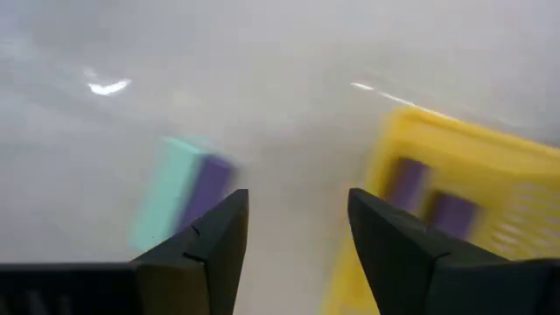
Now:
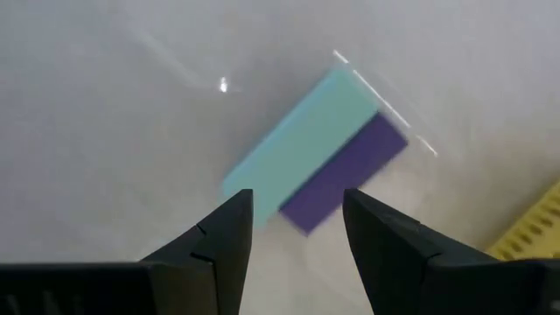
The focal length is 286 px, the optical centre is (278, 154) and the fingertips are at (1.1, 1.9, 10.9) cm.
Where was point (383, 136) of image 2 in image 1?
[215, 171]
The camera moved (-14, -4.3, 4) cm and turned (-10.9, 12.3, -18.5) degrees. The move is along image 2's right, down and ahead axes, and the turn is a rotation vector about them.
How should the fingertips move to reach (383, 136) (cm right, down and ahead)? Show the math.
Same point in image 1: (215, 171)
Lens distortion: small
With the camera's turn undone = (215, 171) rotated by (10.9, -12.3, 18.5) degrees = (153, 83)
Parallax in x = 153 − 383 = -230 px
Pixels from centre = 153 − 278 = -125 px
Depth = (focal length × move right − pixels from centre × move ahead) / parallax = (286 × (-14) − (-125) × 4) / (-230) = (-4004 − (-500)) / (-230) = -3504 / (-230) = 15.2 cm
Right of the camera = (x − centre x) × depth / focal length = (383 − 278) × 15.2 / 286 = 5.6 cm
Down from the camera = (y − centre y) × depth / focal length = (136 − 154) × 15.2 / 286 = -1.0 cm
Offset = (right, down, depth) − fingertips = (5.6, -1.0, 15.2) − (1.1, 1.9, 10.9) = (4.5, -2.9, 4.3) cm
Is that point where the fingertips would close? no
